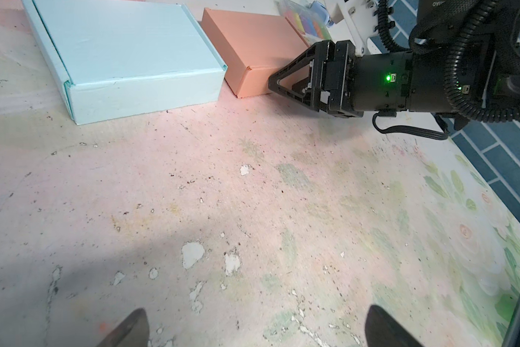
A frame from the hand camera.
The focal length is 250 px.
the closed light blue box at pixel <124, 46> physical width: 6 inches
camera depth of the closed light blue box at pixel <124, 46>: 9 inches
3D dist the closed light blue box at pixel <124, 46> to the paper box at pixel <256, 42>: 6 inches
